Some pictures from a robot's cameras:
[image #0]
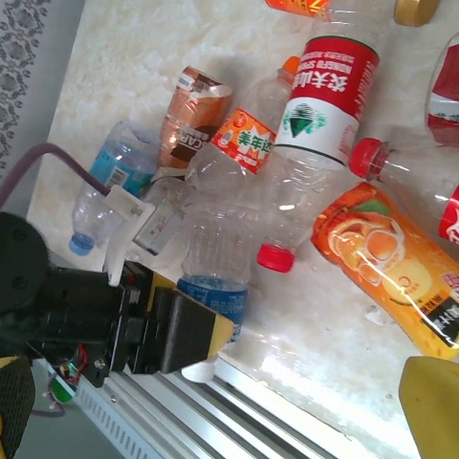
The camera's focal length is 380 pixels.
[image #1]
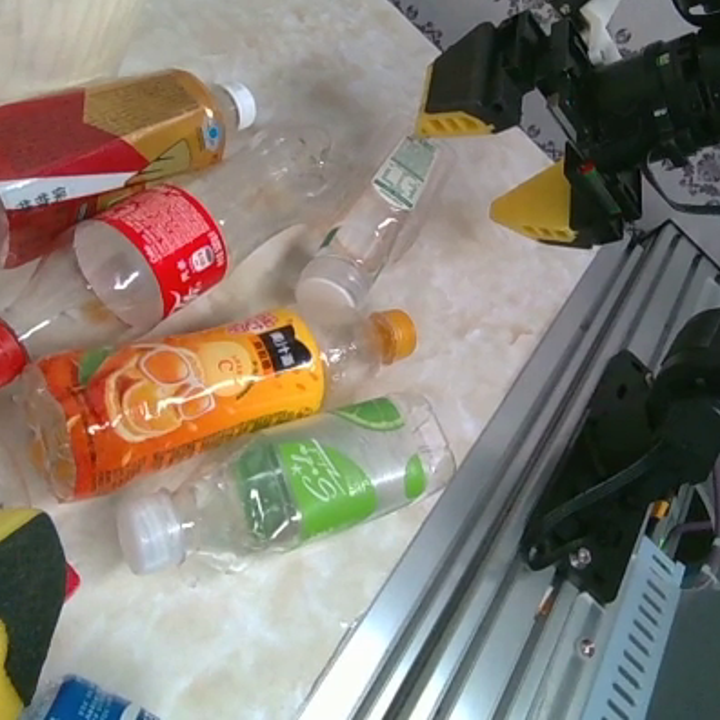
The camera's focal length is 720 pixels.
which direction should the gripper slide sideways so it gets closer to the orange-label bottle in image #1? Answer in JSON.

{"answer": "left"}

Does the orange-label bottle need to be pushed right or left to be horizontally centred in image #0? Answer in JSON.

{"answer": "left"}

